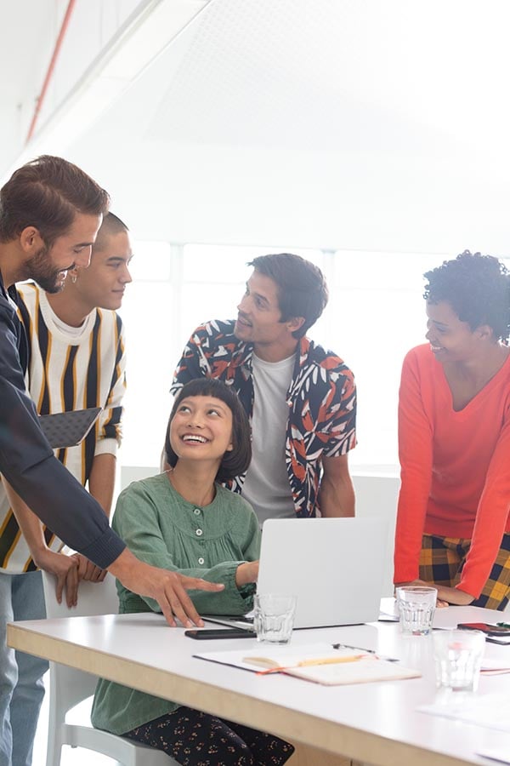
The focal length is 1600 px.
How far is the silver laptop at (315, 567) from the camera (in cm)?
340.7
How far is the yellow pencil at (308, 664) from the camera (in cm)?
295.7
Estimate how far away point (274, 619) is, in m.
3.165
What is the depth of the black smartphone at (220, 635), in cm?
322.8
